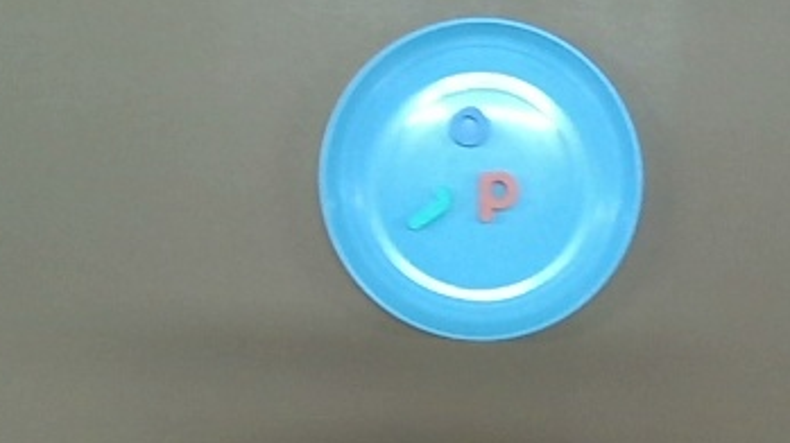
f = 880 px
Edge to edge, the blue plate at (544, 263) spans 20 centimeters.
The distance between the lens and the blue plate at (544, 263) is 56 centimeters.
